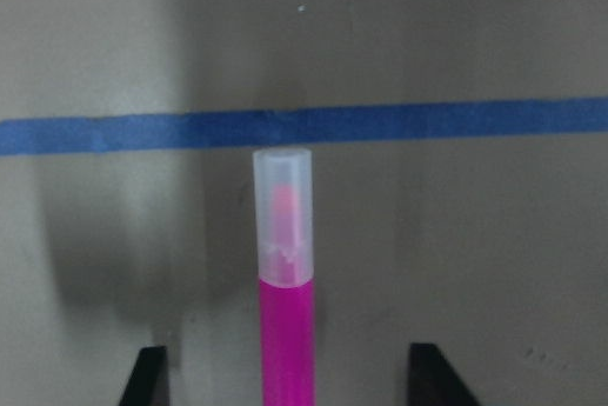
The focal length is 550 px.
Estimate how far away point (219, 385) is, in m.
0.168
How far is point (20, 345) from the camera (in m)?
0.162
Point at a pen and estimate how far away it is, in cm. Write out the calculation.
Position in the image: (281, 168)
Endpoints: (260, 301), (313, 300)
Size in pixels = √((313 - 260)² + (301 - 300)²) = 53 px
Real size ≈ 1.5 cm
Distance from the camera = focal length × real size / size in pixels = 550 × 1.5 / 53 = 15.6 cm
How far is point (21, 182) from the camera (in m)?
0.152
